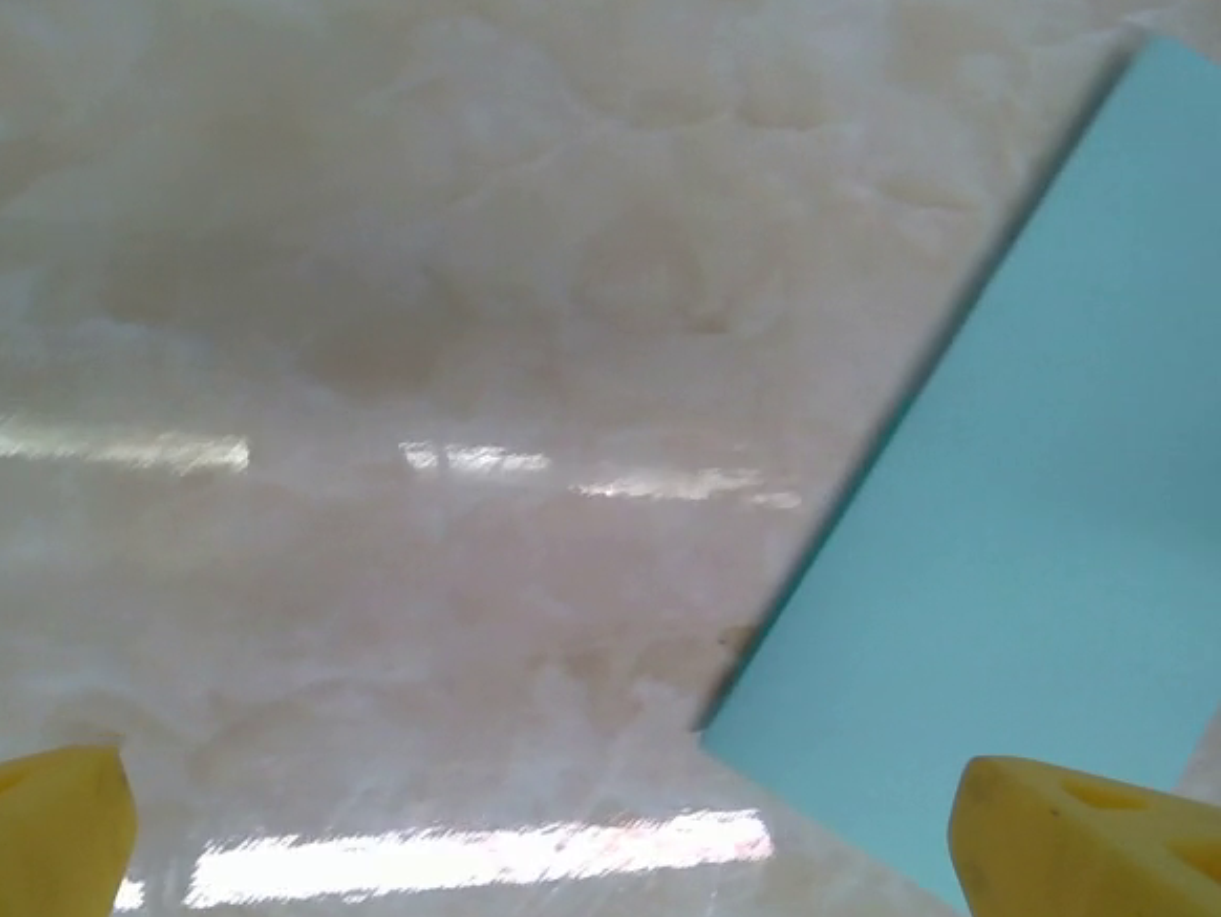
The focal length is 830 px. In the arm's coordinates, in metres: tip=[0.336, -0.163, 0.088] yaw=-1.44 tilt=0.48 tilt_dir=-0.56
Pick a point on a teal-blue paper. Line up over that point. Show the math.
Teal-blue paper: at (1008, 594)
Where the gripper would land: (426, 630)
Gap right in the picture ≈ 0.142 m
Gap up in the picture ≈ -0.002 m
Picture right, in the arm's axes = (cos(yaw), sin(yaw)) = (cos(-1.44), sin(-1.44)) = (0.130, -0.991)
Picture up, in the arm's axes = (-sin(yaw), cos(yaw)) = (0.991, 0.130)
Move = gap right × picture right + gap up × picture up = 0.142 × (0.130, -0.991) + (-0.002) × (0.991, 0.130) = (0.016, -0.141) m
New position = tip + move = (0.336, -0.163) + (0.016, -0.141) = (0.352, -0.304) m
Distance to move = √(0.016² + (-0.141)²) = 0.142 m
Lined up before the move (within 0.02 m)? 0.142 ≥ 0.02, so no
